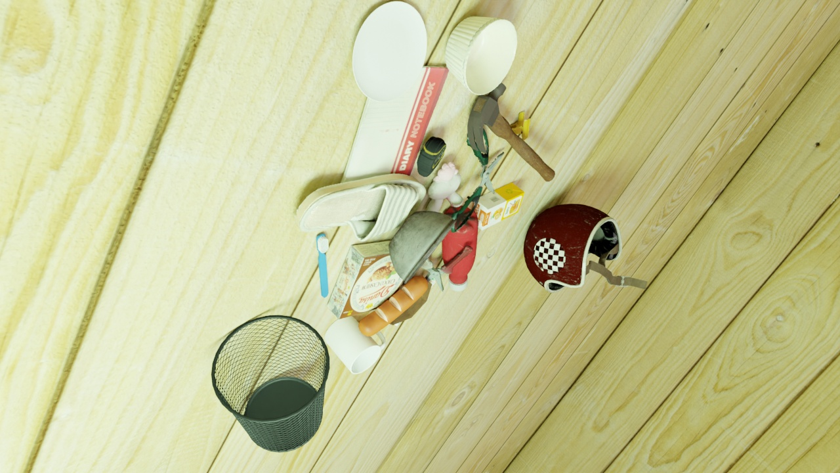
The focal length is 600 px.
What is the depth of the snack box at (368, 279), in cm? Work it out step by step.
Opposite edges: (362, 243), (362, 316)
True span across the view ≈ 13.8 cm
Apparent span = 316 − 243 = 73 px
Depth = focal length × true span / apparent span = 600 × 13.8 / 73 = 113.4 cm
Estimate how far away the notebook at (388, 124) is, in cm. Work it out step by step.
Opposite edges: (445, 68), (343, 180)
True span across the view ≈ 23.9 cm
Apparent span = √((445 − 343)² + (180 − 68)²) = 151 px
Depth = focal length × true span / apparent span = 600 × 23.9 / 151 = 95.0 cm
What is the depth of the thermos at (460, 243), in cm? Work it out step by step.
Opposite edges: (459, 207), (453, 288)
True span across the view ≈ 17.1 cm
Apparent span = √((459 − 453)² + (288 − 207)²) = 81 px
Depth = focal length × true span / apparent span = 600 × 17.1 / 81 = 126.7 cm
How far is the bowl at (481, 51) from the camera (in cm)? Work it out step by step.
Opposite edges: (481, 16), (481, 95)
True span across the view ≈ 11.9 cm
Apparent span = 95 − 16 = 79 px
Depth = focal length × true span / apparent span = 600 × 11.9 / 79 = 90.4 cm
